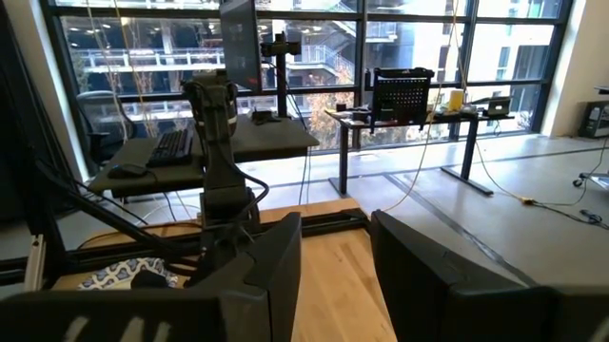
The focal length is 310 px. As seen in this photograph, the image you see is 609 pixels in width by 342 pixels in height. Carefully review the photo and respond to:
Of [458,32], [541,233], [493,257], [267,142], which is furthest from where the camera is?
[458,32]

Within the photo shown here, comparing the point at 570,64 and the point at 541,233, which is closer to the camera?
the point at 541,233

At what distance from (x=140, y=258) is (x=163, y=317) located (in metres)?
0.731

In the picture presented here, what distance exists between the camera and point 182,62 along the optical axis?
323.6 centimetres

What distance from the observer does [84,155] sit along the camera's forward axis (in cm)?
311.4

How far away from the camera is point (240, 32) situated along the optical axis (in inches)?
44.81

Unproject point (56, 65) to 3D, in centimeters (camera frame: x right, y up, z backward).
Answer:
(-237.8, 99.4, -285.7)

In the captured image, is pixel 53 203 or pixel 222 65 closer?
pixel 53 203

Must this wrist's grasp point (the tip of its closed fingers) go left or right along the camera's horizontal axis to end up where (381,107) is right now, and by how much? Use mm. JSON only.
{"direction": "right", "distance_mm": 532}

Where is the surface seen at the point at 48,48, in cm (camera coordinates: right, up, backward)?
(-236.0, 110.0, -274.5)

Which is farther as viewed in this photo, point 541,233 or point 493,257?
point 541,233

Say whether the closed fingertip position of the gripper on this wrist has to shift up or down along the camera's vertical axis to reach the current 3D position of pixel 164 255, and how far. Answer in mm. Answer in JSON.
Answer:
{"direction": "down", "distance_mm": 179}

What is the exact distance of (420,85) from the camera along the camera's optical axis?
93.45 inches

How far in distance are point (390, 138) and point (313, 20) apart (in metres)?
1.790

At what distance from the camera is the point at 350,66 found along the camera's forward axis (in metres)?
3.784

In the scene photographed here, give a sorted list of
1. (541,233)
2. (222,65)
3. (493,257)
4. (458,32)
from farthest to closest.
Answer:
(458,32) > (222,65) > (541,233) > (493,257)

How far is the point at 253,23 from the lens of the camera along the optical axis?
995 millimetres

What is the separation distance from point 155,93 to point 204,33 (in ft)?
2.670

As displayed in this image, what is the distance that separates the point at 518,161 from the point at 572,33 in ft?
6.975

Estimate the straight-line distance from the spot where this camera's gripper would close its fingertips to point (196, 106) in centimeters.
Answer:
49.7

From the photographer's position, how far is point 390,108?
2.387m

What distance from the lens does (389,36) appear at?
3.806 metres

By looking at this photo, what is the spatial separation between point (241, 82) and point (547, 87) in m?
5.191

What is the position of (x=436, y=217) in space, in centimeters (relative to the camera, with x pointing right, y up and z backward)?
(105.4, -38.6, -257.5)

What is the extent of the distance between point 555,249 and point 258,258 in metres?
2.751

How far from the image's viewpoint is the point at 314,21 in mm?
3487

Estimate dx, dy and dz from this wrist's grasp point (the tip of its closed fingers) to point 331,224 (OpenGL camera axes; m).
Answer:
(0.047, -0.127, -0.730)
